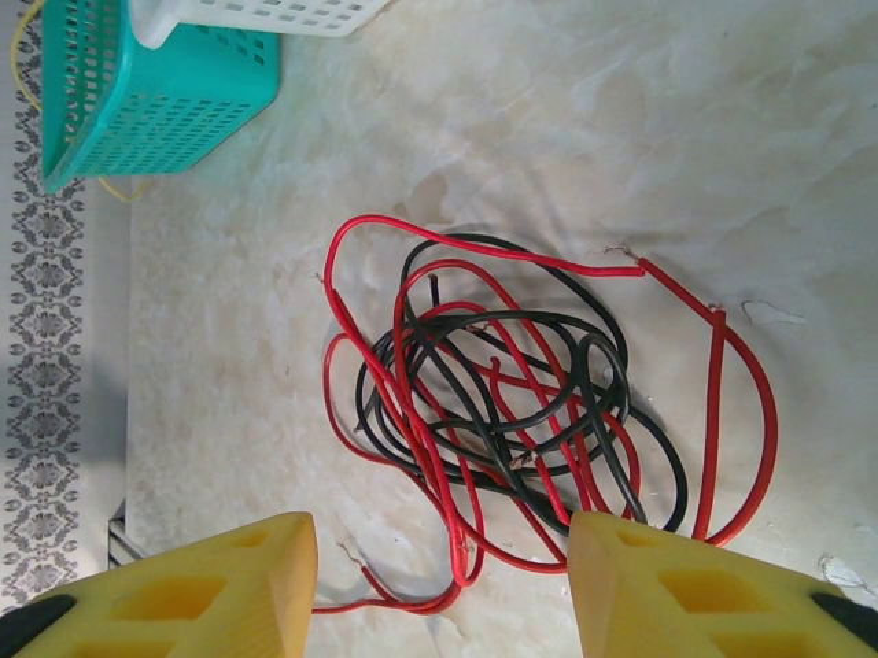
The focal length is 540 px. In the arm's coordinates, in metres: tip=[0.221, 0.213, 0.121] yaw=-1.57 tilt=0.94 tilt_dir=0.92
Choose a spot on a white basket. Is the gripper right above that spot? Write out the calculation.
White basket: pixel (154, 28)
Spot straight below the gripper: (699, 460)
Error right in the picture: about -0.185 m
Error up in the picture: about 0.181 m
Picture right, in the arm's axes = (cos(yaw), sin(yaw)) = (cos(-1.57), sin(-1.57)) = (0.001, -1.000)
Picture up, in the arm's axes = (-sin(yaw), cos(yaw)) = (1.000, 0.001)
Move = error right * picture right + error up * picture up = -0.185 * (0.001, -1.000) + 0.181 * (1.000, 0.001) = (0.181, 0.185) m
Goal = tip + move = (0.221, 0.213) + (0.181, 0.185) = (0.402, 0.398) m
Distance to move = sqrt(0.181^2 + 0.185^2) = 0.259 m
Lined up (within 0.02 m)? 0.259 >= 0.02, so no
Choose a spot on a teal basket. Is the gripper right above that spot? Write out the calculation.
Teal basket: pixel (187, 88)
Spot straight below the gripper: (699, 460)
Error right in the picture: about -0.263 m
Error up in the picture: about 0.197 m
Picture right, in the arm's axes = (cos(yaw), sin(yaw)) = (cos(-1.57), sin(-1.57)) = (0.001, -1.000)
Picture up, in the arm's axes = (-sin(yaw), cos(yaw)) = (1.000, 0.001)
Move = error right * picture right + error up * picture up = -0.263 * (0.001, -1.000) + 0.197 * (1.000, 0.001) = (0.197, 0.263) m
Goal = tip + move = (0.221, 0.213) + (0.197, 0.263) = (0.418, 0.476) m
Distance to move = sqrt(0.197^2 + 0.263^2) = 0.329 m
Lined up (within 0.02 m)? 0.329 >= 0.02, so no
